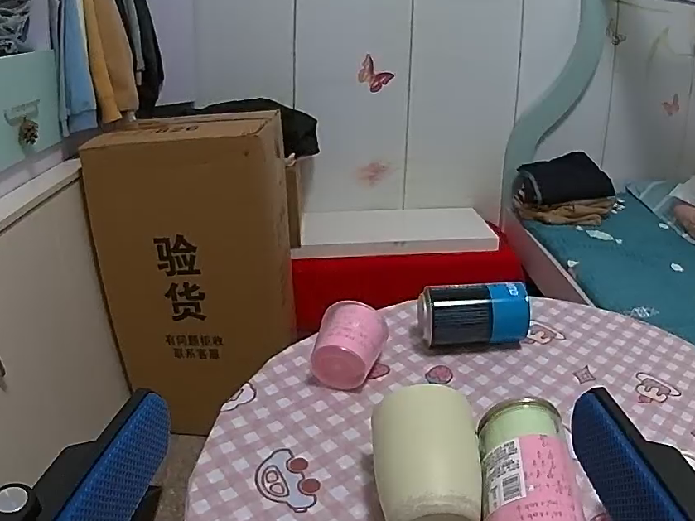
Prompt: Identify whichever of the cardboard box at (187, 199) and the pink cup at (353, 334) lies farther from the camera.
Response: cardboard box

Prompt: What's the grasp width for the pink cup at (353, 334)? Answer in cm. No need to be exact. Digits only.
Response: 6

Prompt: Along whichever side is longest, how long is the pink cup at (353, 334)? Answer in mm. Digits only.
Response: 87

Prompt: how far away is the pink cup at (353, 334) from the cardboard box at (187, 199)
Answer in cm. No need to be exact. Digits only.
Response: 72

